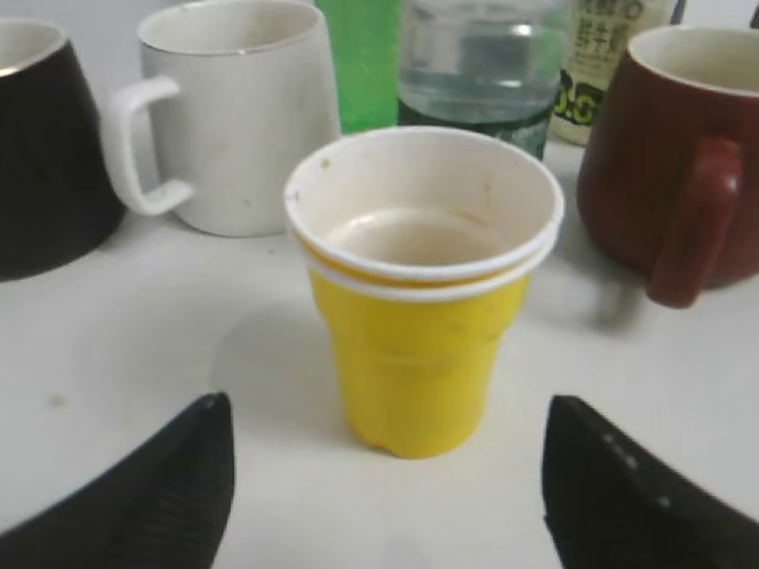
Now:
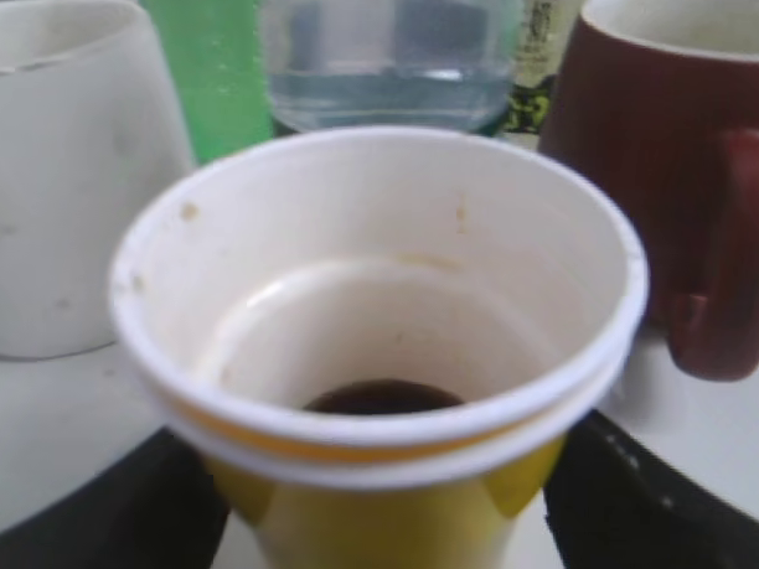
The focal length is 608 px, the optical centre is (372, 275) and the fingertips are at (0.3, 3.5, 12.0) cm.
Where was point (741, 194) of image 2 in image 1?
[697, 180]
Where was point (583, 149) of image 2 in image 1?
[616, 142]
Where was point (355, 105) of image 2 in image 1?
[451, 94]
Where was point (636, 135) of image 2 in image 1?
[647, 136]
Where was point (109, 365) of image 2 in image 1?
[271, 247]
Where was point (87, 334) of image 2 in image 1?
[259, 225]
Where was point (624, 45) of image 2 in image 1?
[652, 74]
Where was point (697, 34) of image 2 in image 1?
[722, 66]
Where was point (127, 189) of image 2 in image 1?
[298, 134]
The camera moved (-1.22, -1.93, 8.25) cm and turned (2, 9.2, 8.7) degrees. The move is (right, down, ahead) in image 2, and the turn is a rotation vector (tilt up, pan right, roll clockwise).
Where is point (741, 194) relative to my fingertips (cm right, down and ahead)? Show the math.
Match in image 1: (697, 180)
Lens distortion: small
Corrected for the turn = (697, 180) rotated by (-2, -9.2, -8.7) degrees = (565, 170)
Parallax in x = 565 - 741 = -176 px
Pixels from centre = 565 - 372 = 193 px
Depth = (focal length · move right - pixels from centre · move ahead) / parallax = (608 · (-1.22) - 193 · 8.25) / (-176) = (-741.76 - 1592.25) / (-176) = -2334.01 / (-176) = 13.3 cm
Right of the camera = (x - centre x) · depth / focal length = (741 - 372) · 13.3 / 608 = 8.1 cm
Down from the camera = (y - centre y) · depth / focal length = (194 - 275) · 13.3 / 608 = -1.8 cm
Offset = (right, down, depth) - fingertips = (8.1, -1.8, 13.3) - (0.3, 3.5, 12.0) = (7.8, -5.3, 1.3) cm
Between the fingers? no
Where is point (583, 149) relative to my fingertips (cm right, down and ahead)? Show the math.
Match in image 1: (616, 142)
Lens distortion: small
Corrected for the turn = (616, 142) rotated by (-2, -9.2, -8.7) degrees = (488, 143)
Parallax in x = 488 - 583 = -95 px
Pixels from centre = 488 - 372 = 116 px
Depth = (focal length · move right - pixels from centre · move ahead) / parallax = (608 · (-1.22) - 116 · 8.25) / (-95) = (-741.76 - 957) / (-95) = -1698.76 / (-95) = 17.9 cm
Right of the camera = (x - centre x) · depth / focal length = (583 - 372) · 17.9 / 608 = 6.2 cm
Down from the camera = (y - centre y) · depth / focal length = (149 - 275) · 17.9 / 608 = -3.7 cm
Offset = (right, down, depth) - fingertips = (6.2, -3.7, 17.9) - (0.3, 3.5, 12.0) = (5.9, -7.2, 5.9) cm
Between the fingers? no
